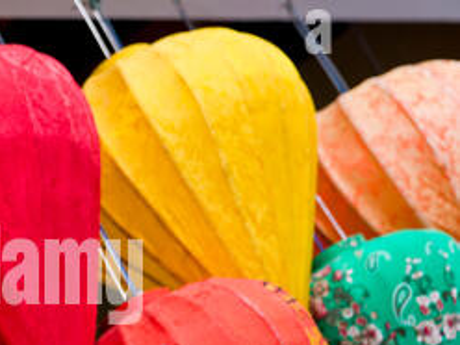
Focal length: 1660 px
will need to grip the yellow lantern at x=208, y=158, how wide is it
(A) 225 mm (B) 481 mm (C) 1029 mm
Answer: A
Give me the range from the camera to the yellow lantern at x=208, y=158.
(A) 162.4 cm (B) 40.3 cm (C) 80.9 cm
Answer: A
